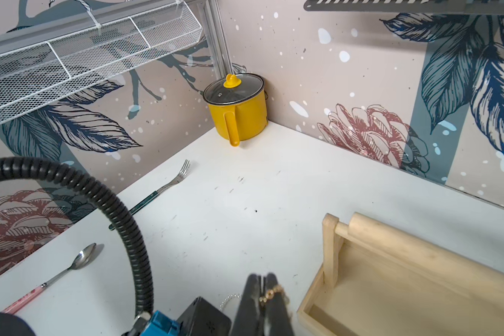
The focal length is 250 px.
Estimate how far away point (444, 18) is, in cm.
40.6
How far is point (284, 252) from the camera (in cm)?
44.9
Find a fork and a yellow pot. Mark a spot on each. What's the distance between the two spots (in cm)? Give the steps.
Fork: pixel (177, 180), depth ≈ 63.1 cm
Yellow pot: pixel (234, 95), depth ≈ 65.7 cm
Gap in the image plane ≈ 24.5 cm
Depth gap = 65.7 - 63.1 = 2.6 cm
Distance = √(gap in the image plane² + depth gap²) = √(24.5² + 2.6²) = 24.6 cm
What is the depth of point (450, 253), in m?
0.16
